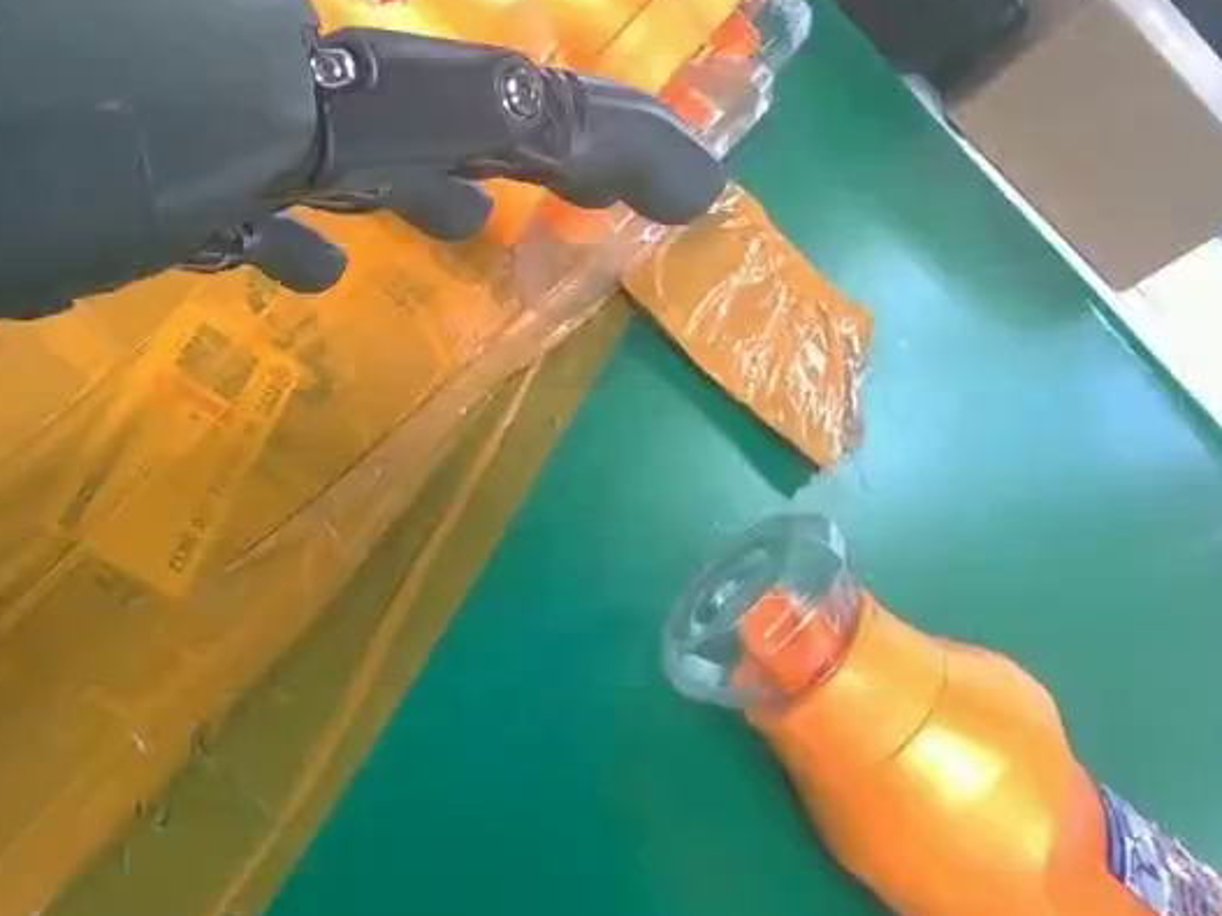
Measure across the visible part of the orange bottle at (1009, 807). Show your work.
Physical size ≈ 6.2 cm
Opposite edges: (900, 914), (1070, 749)
Size in the image = √((1070 − 900)² + (914 − 749)²) = 237 px
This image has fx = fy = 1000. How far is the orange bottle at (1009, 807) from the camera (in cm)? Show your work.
Depth = focal length × physical size / size in the image = 1000 × 6.2 / 237 = 26.2 cm
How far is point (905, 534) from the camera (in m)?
0.411
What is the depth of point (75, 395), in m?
0.221
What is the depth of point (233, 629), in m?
0.219
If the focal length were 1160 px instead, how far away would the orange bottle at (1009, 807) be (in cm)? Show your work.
Depth = focal length × physical size / size in the image = 1160 × 6.2 / 237 = 30.3 cm
